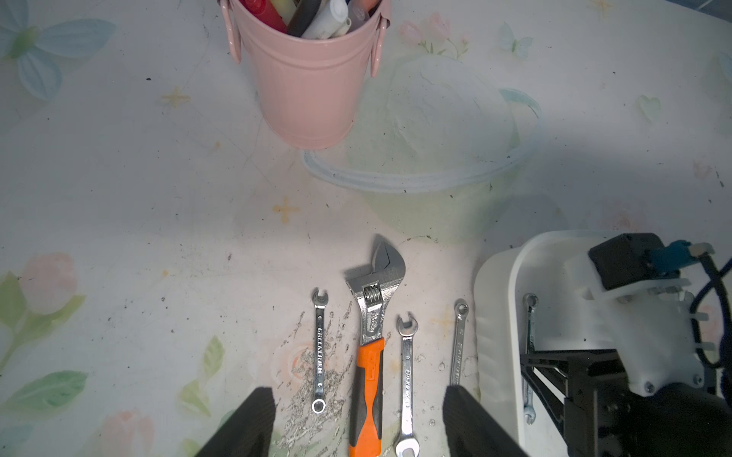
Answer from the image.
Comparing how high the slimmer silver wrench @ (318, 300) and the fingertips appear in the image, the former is higher.
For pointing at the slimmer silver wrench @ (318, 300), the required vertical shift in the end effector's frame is down.
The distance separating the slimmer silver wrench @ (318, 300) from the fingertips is 146mm.
